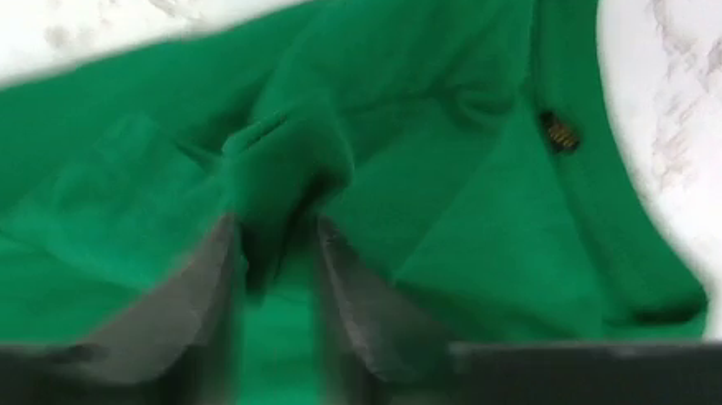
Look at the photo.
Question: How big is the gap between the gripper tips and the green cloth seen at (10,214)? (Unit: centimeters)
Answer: 25.1 cm

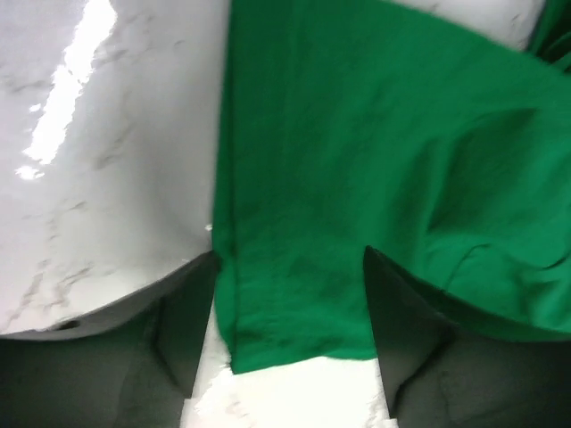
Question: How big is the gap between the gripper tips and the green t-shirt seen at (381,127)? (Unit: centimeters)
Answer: 6.8 cm

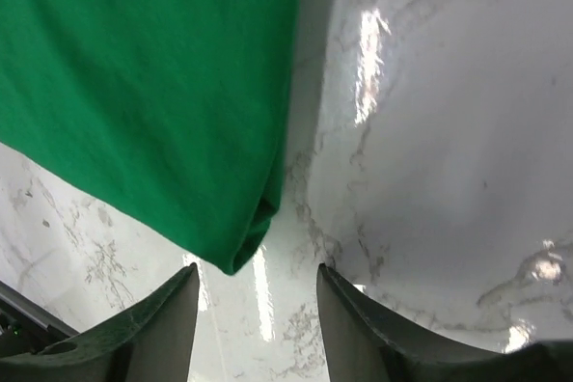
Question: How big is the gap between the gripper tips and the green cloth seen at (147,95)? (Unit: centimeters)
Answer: 7.8 cm

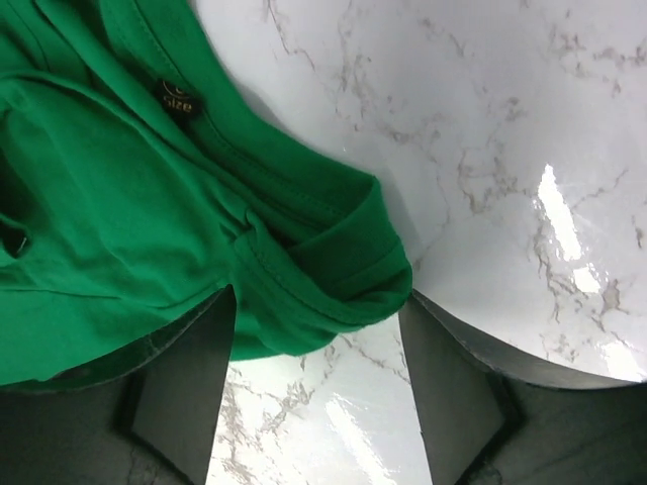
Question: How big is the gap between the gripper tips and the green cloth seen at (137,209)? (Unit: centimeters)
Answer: 7.9 cm

